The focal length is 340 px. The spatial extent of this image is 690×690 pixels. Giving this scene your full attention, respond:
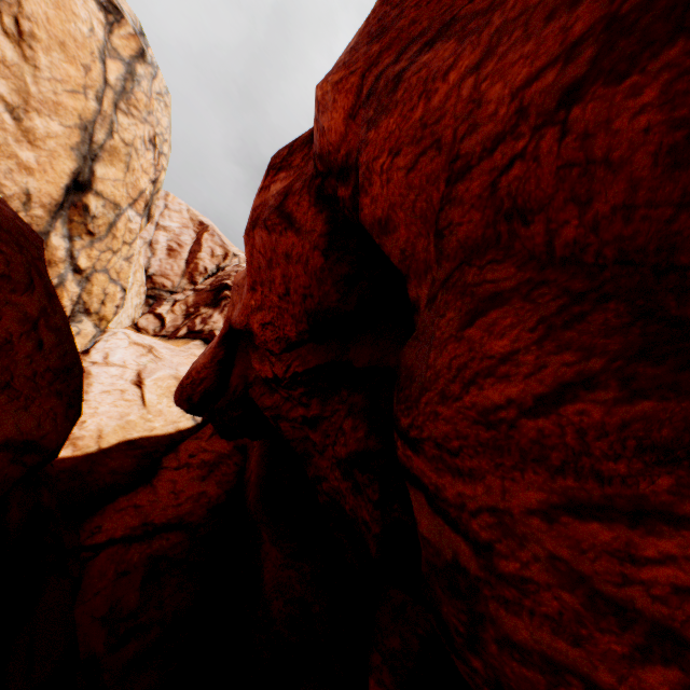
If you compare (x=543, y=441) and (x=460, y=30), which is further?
(x=460, y=30)

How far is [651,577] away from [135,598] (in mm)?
16088

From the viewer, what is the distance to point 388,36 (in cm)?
311

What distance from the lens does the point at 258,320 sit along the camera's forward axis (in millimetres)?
7484

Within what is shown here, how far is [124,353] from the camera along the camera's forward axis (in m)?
18.4

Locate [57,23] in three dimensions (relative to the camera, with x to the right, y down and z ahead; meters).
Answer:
(-10.66, -11.94, 12.80)

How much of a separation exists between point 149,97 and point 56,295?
20.4 metres

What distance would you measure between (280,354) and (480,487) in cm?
570

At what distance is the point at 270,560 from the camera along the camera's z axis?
13133 millimetres

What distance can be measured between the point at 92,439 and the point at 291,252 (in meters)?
15.7

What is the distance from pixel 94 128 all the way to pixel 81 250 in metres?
5.40

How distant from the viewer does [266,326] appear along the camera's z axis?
7266 millimetres

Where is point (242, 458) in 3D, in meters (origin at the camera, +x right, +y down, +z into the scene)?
(-5.06, 5.59, 16.97)

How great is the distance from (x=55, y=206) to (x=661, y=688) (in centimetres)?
2039

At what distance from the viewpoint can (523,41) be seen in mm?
1978

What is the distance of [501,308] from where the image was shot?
2166 millimetres

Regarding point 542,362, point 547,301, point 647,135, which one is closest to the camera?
point 647,135

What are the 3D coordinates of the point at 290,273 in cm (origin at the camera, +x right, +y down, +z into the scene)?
(-84, -111, 535)

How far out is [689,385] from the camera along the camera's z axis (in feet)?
4.94

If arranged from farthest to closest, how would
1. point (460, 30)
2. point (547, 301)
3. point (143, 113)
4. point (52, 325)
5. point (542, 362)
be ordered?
1. point (143, 113)
2. point (52, 325)
3. point (460, 30)
4. point (547, 301)
5. point (542, 362)

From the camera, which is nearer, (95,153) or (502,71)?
(502,71)

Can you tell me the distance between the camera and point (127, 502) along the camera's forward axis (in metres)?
14.9

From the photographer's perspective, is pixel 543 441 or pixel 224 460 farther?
pixel 224 460
